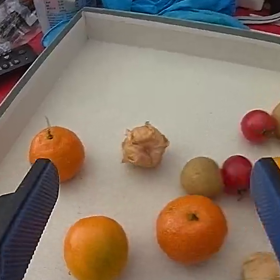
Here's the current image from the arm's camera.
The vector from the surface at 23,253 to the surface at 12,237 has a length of 0.7 centimetres.
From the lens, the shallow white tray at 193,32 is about 26.5 centimetres away.
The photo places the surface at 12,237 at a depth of 7.6 centimetres.
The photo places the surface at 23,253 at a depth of 8.0 centimetres.
